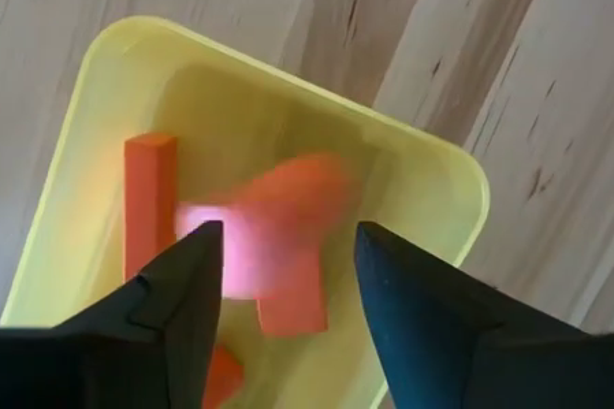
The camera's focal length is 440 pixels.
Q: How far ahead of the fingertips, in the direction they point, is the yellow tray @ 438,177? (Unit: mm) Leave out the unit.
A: 86
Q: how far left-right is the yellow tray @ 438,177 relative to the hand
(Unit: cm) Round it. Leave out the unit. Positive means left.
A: -7
